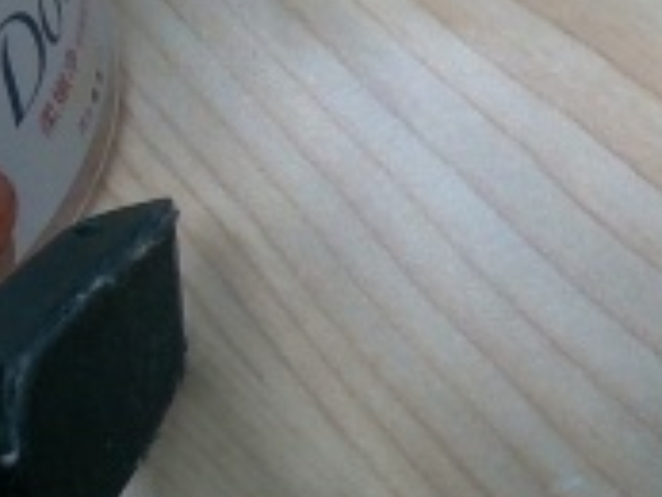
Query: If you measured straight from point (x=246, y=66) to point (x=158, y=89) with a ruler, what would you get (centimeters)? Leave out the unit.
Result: 1.3
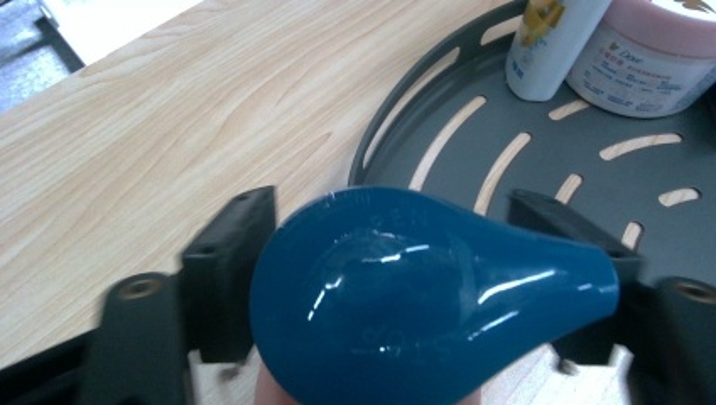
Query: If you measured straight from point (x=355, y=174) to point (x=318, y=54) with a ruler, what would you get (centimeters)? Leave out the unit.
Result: 14.3
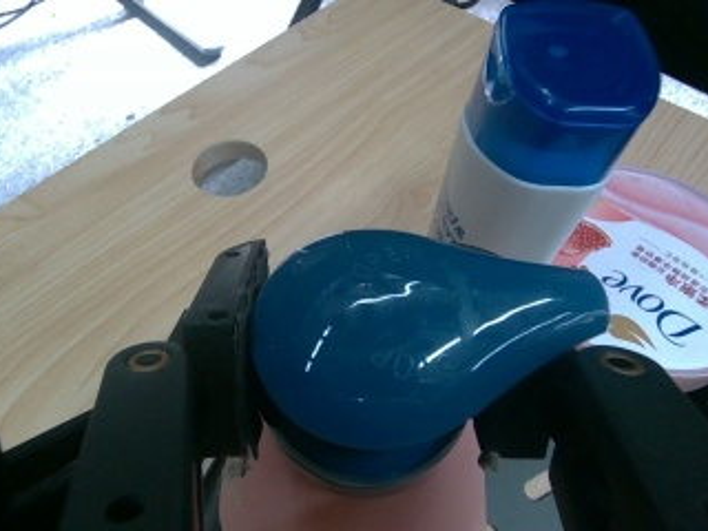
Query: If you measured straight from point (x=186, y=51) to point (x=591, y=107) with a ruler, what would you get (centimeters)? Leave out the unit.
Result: 146.1
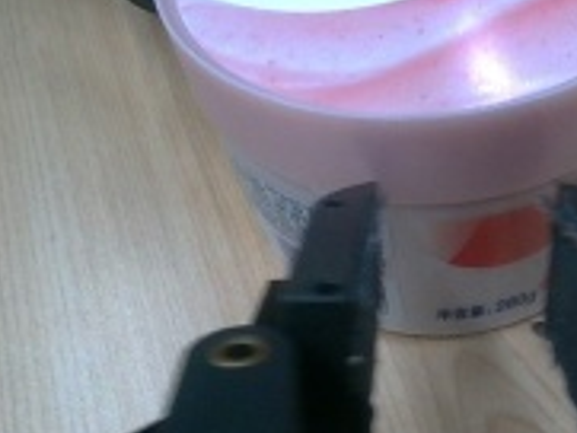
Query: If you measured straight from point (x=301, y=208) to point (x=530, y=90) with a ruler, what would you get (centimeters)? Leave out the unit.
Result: 3.8
